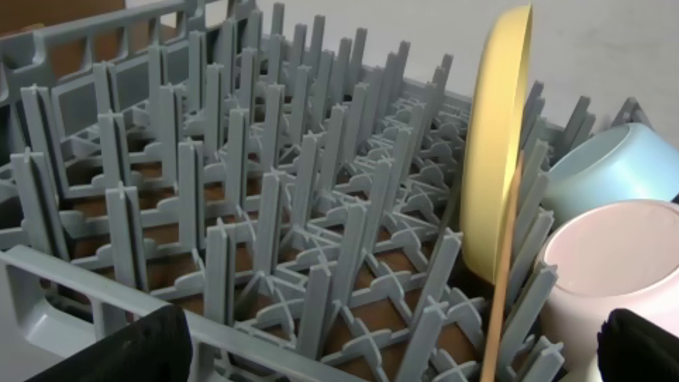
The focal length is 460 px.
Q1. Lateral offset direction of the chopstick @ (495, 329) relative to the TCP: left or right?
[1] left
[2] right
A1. [2]

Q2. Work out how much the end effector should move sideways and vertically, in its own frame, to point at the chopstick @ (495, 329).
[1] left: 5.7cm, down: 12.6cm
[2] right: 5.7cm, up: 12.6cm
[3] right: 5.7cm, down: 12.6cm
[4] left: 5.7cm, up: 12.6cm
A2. [3]

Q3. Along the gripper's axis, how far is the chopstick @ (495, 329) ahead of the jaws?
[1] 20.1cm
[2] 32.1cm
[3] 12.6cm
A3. [3]

